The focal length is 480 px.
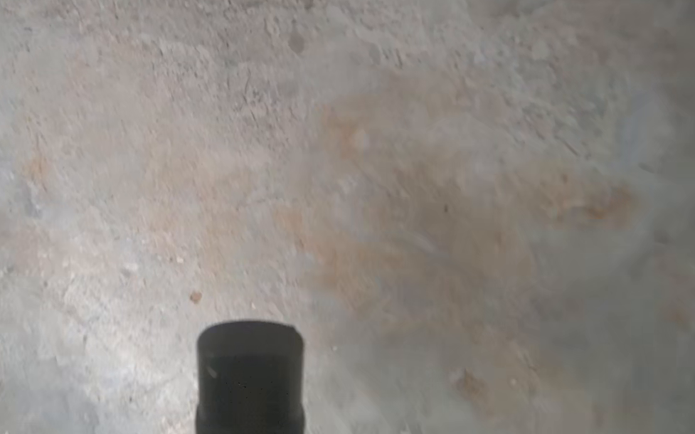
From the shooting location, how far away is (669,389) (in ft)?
0.528

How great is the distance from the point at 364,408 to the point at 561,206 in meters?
0.082

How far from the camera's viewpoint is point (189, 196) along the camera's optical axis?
14.9 cm

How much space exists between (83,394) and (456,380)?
122mm

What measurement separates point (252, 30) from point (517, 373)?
127 mm

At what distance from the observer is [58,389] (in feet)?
0.492

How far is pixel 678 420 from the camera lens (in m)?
0.162

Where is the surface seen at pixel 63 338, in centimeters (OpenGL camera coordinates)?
(-9.7, -3.9, -14.9)

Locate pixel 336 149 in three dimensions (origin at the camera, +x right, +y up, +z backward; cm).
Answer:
(-0.5, 1.9, -15.2)

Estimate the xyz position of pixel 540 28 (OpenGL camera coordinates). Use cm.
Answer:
(5.4, 5.1, -15.3)

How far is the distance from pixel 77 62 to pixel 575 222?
16.2cm

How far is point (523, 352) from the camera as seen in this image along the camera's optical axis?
6.23 inches

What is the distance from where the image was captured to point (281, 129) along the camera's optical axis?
5.92 inches

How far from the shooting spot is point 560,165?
15.6cm

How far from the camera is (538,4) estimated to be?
0.502ft

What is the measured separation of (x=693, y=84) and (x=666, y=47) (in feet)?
0.040

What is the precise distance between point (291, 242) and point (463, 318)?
2.21 inches

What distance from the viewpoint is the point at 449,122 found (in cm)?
15.3
